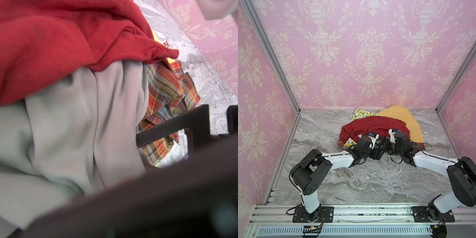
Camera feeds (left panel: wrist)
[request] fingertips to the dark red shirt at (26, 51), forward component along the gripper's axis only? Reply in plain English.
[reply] Only counting the approach direction, the dark red shirt at (26, 51) is forward of the fingertip plane by 2.2 centimeters.
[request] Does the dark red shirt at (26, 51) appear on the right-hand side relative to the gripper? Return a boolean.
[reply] false
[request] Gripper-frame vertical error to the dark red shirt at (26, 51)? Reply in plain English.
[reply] Viewed through the wrist-mounted camera, the dark red shirt at (26, 51) is displaced vertically from the gripper's boresight by 8.5 centimeters up.
